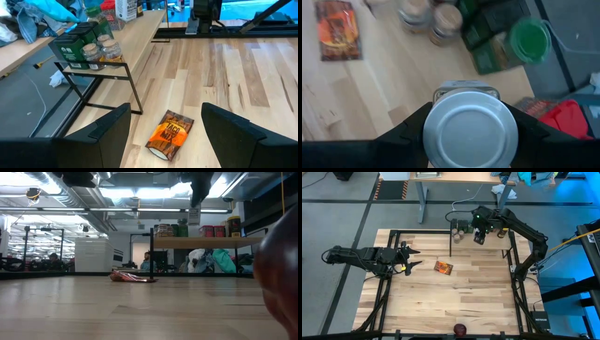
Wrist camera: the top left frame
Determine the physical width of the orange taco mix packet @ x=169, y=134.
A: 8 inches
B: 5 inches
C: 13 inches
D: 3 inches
D

